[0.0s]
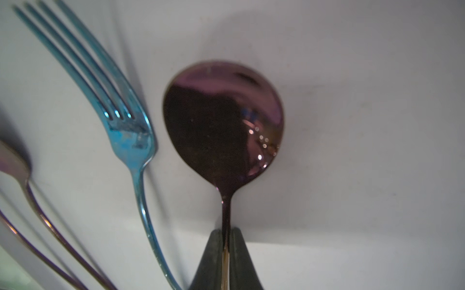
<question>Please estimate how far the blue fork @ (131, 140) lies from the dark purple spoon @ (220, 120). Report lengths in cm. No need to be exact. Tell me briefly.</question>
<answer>Just about 4 cm.</answer>
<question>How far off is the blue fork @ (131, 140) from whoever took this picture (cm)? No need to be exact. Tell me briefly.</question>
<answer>Maybe 7 cm.</answer>
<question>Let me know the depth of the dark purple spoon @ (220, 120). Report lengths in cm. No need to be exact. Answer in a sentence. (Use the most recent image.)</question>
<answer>Its depth is about 6 cm.</answer>
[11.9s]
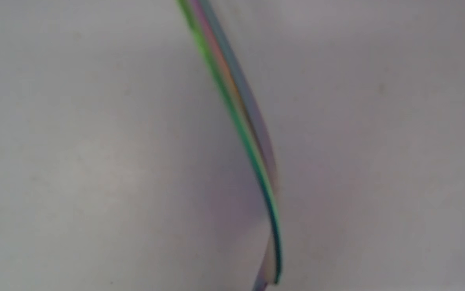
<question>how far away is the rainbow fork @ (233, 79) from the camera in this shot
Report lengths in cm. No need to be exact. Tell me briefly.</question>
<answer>Depth: 6 cm.</answer>
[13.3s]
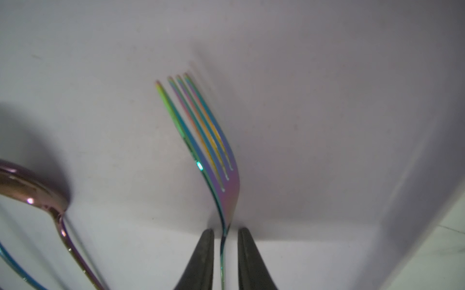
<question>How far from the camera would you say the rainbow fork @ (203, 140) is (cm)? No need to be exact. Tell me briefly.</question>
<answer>Depth: 7 cm.</answer>
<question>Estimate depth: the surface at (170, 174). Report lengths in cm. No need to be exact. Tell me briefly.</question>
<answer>Roughly 8 cm from the viewpoint.</answer>
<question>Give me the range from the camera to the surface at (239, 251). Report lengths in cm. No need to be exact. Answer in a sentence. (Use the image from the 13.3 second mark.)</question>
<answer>The camera is 8 cm from the surface at (239, 251).</answer>
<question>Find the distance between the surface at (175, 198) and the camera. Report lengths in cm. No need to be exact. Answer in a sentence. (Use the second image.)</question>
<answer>Its depth is about 7 cm.</answer>
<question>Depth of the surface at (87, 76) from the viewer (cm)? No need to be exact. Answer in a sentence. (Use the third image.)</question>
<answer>Its depth is about 6 cm.</answer>
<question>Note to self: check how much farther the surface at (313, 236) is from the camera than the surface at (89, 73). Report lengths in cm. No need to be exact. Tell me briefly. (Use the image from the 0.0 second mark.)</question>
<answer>By about 2 cm.</answer>
